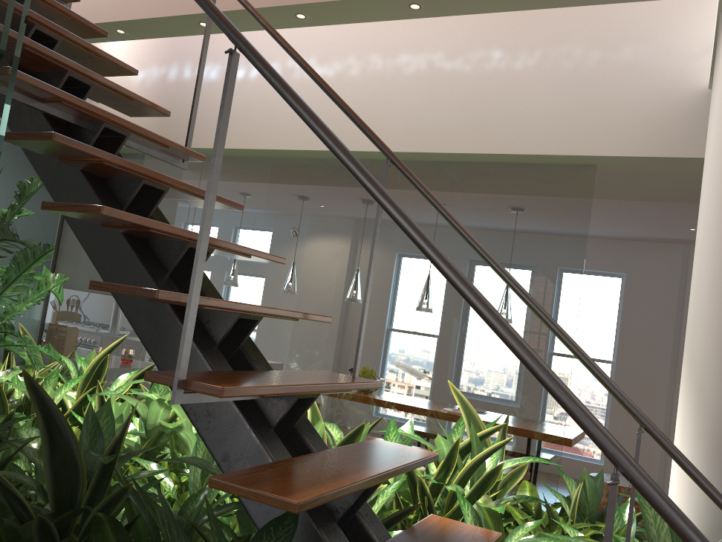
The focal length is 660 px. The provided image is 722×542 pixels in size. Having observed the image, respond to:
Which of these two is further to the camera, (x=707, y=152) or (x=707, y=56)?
(x=707, y=56)

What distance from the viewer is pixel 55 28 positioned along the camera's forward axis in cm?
220

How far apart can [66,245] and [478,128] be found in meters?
3.04

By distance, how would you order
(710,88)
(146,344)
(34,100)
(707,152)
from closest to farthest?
(146,344), (34,100), (707,152), (710,88)

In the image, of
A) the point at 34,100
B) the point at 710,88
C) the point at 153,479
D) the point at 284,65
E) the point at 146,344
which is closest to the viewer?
the point at 146,344

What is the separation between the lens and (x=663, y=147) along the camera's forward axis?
292 cm

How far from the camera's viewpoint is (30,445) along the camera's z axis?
7.71 feet

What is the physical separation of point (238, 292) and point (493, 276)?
5.09ft

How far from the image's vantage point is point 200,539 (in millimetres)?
2042

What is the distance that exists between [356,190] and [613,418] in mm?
4935

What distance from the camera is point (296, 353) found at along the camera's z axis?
374 cm

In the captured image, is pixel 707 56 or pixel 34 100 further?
pixel 707 56

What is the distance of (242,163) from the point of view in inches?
161

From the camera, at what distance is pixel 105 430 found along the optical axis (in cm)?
218

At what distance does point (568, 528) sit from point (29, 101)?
7.46 ft

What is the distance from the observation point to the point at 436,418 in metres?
3.35

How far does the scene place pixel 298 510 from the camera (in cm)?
115

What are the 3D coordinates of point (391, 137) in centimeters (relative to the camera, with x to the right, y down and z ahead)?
(16, -71, 351)

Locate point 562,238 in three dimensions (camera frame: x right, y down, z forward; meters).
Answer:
(0.98, -0.16, 3.20)

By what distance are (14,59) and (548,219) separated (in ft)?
8.27

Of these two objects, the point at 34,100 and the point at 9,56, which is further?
the point at 34,100

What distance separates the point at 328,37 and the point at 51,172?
2.25 meters

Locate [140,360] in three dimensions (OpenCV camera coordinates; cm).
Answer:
(-141, 58, 422)
